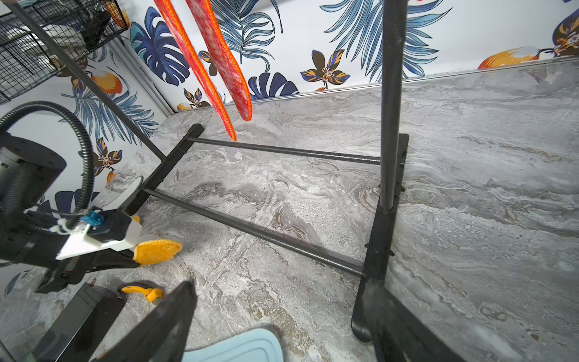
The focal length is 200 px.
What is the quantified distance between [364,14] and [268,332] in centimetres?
60.3

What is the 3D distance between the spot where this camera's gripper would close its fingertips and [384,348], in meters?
0.04

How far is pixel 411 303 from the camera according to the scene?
0.796ft

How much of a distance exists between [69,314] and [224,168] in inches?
14.19

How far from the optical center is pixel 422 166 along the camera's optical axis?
344 mm

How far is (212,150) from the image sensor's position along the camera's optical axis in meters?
0.58

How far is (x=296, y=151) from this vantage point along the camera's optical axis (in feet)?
1.52

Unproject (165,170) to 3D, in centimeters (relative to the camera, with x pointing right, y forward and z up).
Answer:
(-32.7, 57.4, 1.8)

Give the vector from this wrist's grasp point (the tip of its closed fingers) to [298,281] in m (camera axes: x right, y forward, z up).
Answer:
(0.026, 0.201, -0.092)

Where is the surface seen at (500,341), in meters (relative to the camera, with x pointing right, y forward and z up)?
(0.221, 0.203, -0.154)

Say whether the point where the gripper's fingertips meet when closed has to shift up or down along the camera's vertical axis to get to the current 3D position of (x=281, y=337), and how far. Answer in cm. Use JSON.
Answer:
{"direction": "down", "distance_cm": 14.3}

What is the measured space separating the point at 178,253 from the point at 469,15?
73.1 cm

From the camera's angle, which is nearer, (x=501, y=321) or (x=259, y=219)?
(x=501, y=321)

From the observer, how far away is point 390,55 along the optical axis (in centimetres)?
15.1

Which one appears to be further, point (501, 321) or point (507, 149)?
point (507, 149)

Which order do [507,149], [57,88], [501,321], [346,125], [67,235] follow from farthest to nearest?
[57,88] > [346,125] > [507,149] > [67,235] > [501,321]

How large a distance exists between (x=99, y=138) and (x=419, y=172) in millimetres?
917

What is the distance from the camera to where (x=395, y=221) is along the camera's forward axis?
0.30m

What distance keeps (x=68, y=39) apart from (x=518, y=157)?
94.0 centimetres

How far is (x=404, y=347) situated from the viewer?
2.64 inches

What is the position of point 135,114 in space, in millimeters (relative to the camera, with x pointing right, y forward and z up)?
(-559, 779, 224)

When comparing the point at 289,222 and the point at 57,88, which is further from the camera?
the point at 57,88

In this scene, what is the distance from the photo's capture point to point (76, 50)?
520 millimetres

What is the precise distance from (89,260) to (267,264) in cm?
25.4

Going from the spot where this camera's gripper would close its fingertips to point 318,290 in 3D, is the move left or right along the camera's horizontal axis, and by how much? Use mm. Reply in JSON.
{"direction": "right", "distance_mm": 52}

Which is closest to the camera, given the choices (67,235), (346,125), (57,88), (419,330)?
(419,330)

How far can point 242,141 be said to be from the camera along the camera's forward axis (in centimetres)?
56.0
